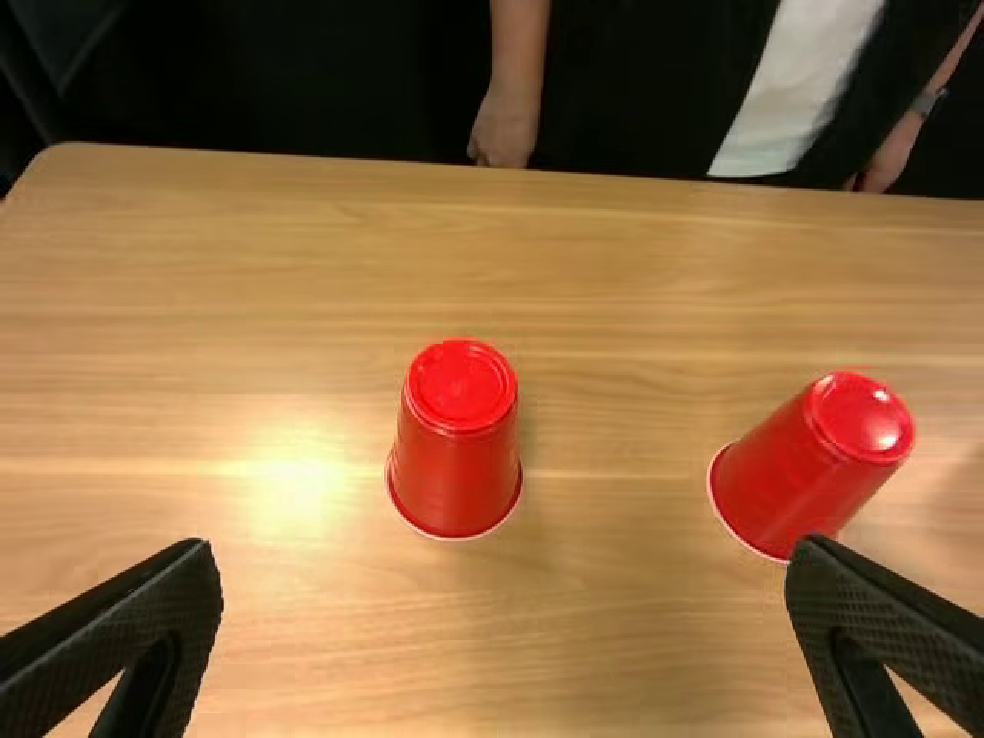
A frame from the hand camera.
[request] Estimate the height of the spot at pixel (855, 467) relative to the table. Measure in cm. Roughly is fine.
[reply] Relative to the table, the height of the spot at pixel (855, 467) is 10cm.
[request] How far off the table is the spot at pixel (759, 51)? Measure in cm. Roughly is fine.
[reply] Measured up from the table, the spot at pixel (759, 51) is at 12cm.
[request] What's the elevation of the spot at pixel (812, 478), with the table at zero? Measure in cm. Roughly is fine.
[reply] The spot at pixel (812, 478) is 8cm above the table.
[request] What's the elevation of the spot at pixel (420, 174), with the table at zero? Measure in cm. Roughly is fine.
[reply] Measured up from the table, the spot at pixel (420, 174) is at 0cm.
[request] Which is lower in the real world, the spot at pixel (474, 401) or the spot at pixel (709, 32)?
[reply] The one that's lower is the spot at pixel (474, 401).
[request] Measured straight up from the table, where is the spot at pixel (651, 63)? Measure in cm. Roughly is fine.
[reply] The spot at pixel (651, 63) is 10cm above the table.
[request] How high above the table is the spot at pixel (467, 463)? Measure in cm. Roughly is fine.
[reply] Measured up from the table, the spot at pixel (467, 463) is at 8cm.
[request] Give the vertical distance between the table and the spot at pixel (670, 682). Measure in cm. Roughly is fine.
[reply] The spot at pixel (670, 682) is 0cm above the table.
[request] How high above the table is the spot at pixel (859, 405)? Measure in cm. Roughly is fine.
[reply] Relative to the table, the height of the spot at pixel (859, 405) is 11cm.
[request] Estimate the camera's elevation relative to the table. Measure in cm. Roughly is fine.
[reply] The camera is 38cm above the table.
